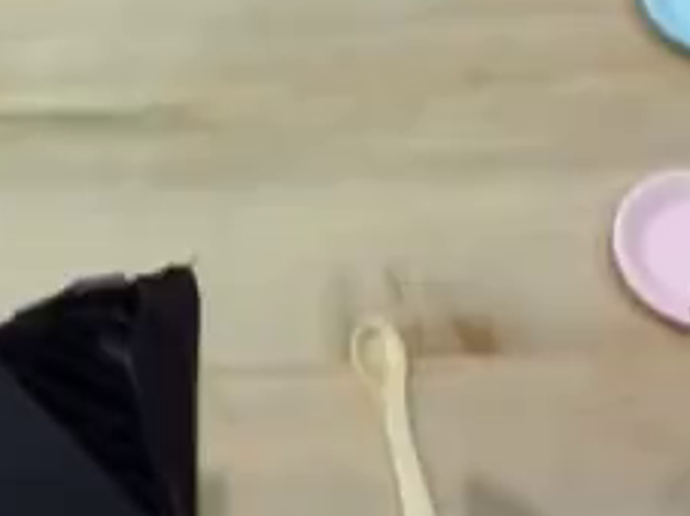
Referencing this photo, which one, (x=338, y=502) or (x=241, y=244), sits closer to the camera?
(x=338, y=502)

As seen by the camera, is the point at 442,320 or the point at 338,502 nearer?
the point at 338,502

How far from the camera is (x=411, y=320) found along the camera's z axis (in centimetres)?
52.5

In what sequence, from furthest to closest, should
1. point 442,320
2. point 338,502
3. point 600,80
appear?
point 600,80 → point 442,320 → point 338,502

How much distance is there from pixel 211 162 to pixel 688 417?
0.249 metres

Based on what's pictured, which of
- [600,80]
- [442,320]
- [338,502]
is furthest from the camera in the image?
[600,80]

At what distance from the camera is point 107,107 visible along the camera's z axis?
0.552 meters

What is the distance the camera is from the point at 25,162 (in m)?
0.537

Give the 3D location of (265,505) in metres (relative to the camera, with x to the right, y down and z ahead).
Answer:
(-0.035, 0.109, 0.489)

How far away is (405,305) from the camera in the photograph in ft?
1.729

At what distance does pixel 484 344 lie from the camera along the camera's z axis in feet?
1.718

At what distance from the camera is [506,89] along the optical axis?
0.574 m

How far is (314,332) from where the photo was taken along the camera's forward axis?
1.700ft

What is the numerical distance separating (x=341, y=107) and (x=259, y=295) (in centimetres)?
10.9

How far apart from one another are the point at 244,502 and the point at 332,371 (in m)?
0.071

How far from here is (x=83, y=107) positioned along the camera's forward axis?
1.808 feet

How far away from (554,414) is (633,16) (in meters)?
0.219

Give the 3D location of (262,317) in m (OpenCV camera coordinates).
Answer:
(-0.039, 0.028, 0.519)

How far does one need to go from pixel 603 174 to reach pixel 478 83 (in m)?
0.076

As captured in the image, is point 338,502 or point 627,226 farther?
point 627,226

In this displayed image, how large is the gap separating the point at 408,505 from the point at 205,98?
8.76 inches

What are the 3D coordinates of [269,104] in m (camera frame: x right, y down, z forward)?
(-0.039, -0.078, 0.559)

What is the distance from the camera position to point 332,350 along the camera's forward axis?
51.6 cm
